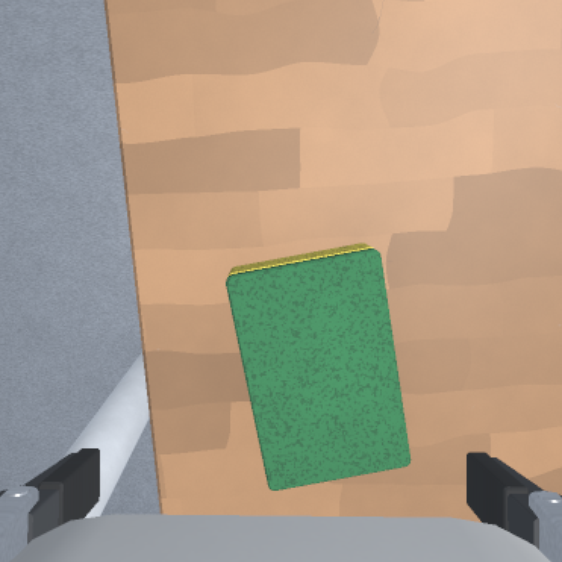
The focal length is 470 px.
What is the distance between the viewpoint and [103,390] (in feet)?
3.853

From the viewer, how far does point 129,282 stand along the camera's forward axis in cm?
112.3

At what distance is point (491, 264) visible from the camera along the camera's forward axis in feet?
0.760

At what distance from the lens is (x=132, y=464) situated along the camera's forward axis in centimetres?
121.6

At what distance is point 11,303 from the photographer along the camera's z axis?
3.690 feet

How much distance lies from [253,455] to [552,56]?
0.239 metres

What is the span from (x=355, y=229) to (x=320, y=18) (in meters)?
0.095

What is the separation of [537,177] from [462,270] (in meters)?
0.055

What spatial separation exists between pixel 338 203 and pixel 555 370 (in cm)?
14.2

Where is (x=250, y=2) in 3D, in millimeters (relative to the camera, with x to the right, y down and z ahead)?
(-13, -122, 205)

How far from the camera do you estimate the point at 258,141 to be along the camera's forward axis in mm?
217

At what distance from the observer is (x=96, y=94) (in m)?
1.038

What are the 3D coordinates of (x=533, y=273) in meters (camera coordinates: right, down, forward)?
(0.125, -0.004, 0.233)

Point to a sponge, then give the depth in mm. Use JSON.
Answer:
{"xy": [320, 365], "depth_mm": 211}

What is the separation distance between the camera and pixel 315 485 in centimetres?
25.3
